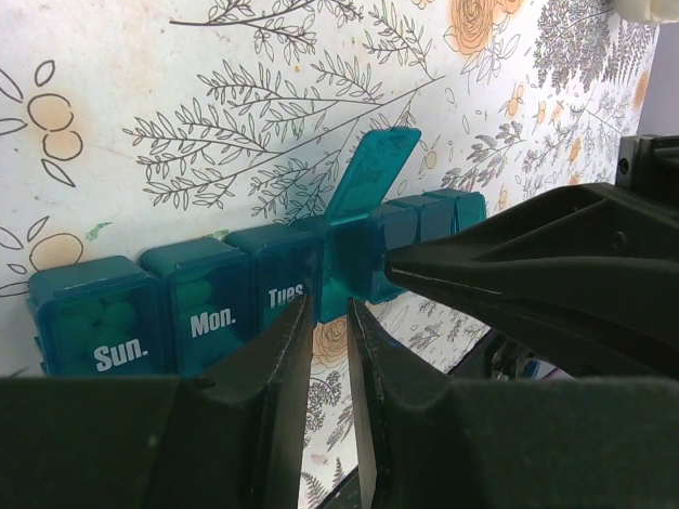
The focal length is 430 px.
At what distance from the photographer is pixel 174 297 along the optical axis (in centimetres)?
11.5

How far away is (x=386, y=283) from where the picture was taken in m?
0.18

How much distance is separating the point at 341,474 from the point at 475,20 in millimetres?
261

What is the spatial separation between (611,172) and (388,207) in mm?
405

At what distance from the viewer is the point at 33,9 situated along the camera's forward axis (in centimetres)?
9.5

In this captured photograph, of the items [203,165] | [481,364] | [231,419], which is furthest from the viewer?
[481,364]

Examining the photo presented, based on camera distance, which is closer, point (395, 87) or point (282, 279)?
point (282, 279)

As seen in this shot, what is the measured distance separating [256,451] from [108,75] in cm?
10.4

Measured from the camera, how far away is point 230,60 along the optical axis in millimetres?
131

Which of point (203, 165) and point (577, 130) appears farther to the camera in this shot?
point (577, 130)

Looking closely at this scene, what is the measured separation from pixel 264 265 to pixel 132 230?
4.1cm

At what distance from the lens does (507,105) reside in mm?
263

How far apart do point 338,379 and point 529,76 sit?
0.22m

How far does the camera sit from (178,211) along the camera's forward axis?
0.13 metres

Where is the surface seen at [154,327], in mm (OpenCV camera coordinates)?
(-50, 20, 113)

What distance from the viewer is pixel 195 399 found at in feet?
0.12

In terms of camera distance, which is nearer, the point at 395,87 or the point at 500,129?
the point at 395,87

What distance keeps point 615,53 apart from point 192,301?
0.42 metres

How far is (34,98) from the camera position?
3.92 inches

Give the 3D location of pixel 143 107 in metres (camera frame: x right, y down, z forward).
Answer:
(-0.055, -0.041, 0.117)

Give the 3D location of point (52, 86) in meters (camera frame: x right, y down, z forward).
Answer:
(-0.070, -0.041, 0.101)

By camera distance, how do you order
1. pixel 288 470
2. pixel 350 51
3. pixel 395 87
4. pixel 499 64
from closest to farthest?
1. pixel 288 470
2. pixel 350 51
3. pixel 395 87
4. pixel 499 64

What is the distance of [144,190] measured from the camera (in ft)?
0.41
